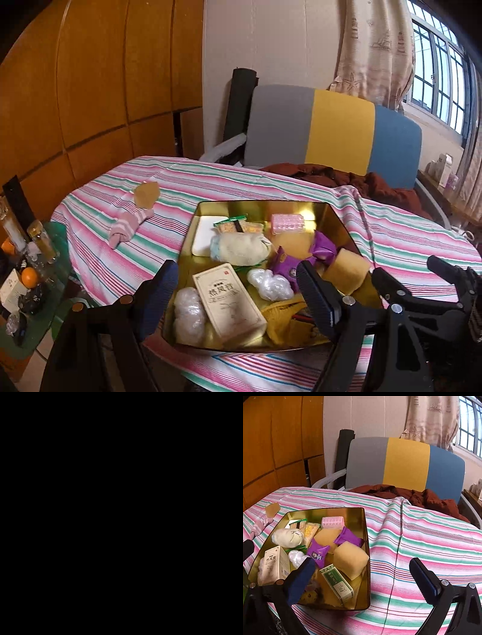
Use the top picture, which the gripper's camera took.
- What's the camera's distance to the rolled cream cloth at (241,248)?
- 0.231 m
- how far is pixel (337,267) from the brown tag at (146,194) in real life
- 0.458 m
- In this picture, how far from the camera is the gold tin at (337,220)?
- 0.320 m
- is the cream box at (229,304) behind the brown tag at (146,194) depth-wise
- no
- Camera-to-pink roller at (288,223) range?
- 0.346 m
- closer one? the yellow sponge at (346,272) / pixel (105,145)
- the yellow sponge at (346,272)
